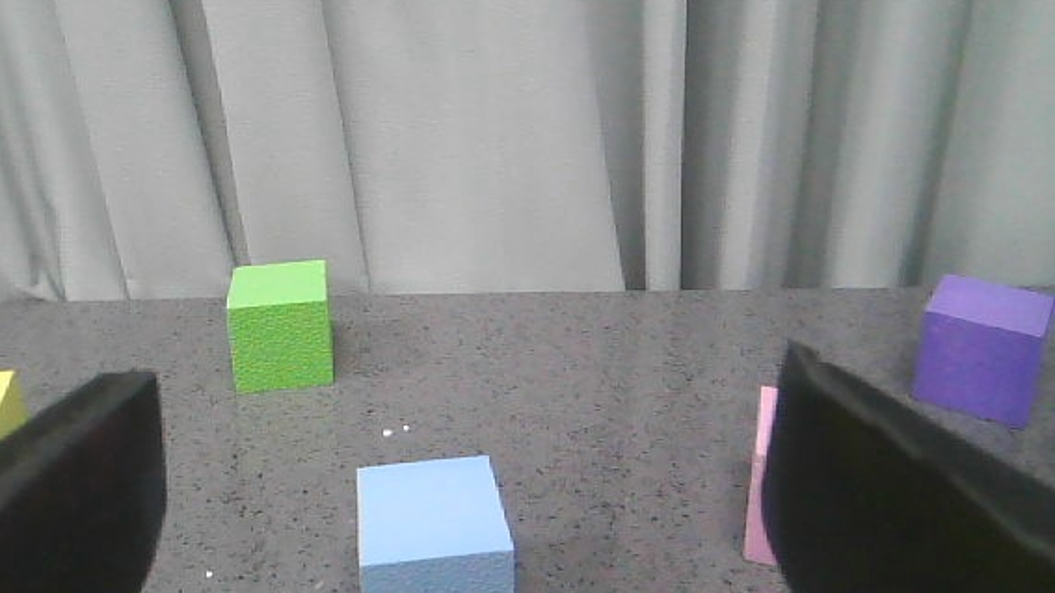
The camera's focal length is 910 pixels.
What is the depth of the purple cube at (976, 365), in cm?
53.9
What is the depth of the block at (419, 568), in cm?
35.5
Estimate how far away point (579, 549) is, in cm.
44.0
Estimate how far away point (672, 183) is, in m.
0.68
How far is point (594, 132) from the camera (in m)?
0.66
